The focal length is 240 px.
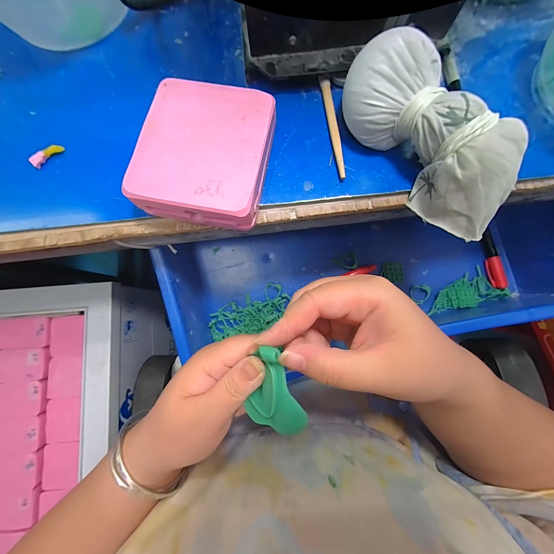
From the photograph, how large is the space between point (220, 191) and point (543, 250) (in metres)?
0.352

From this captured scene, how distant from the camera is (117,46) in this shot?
20.4 cm

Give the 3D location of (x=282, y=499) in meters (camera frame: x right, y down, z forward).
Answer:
(0.003, 0.140, 0.148)

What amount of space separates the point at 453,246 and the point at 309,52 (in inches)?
11.10

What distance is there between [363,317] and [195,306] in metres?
0.226

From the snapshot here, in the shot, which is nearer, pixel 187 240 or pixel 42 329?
pixel 187 240

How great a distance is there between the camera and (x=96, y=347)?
322 mm

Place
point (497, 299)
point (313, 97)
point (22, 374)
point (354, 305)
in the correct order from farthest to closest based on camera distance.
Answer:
point (22, 374) > point (497, 299) > point (313, 97) > point (354, 305)

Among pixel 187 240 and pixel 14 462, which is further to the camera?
pixel 14 462

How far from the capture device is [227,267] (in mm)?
328

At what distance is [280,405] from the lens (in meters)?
0.134

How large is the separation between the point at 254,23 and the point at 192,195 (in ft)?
0.416

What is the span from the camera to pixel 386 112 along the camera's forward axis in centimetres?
15.3

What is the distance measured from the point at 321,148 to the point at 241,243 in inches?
6.70

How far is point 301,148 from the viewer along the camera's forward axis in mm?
188

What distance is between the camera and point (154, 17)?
0.208m

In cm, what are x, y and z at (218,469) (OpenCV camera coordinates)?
(-4.5, 14.8, 18.1)

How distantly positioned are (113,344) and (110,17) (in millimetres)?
354

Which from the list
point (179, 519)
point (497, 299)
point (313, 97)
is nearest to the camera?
point (179, 519)

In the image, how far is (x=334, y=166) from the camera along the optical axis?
0.602 feet

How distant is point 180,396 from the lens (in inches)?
5.71

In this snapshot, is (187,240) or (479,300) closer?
(187,240)

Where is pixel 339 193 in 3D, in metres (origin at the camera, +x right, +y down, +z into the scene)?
(0.048, -0.065, 0.182)
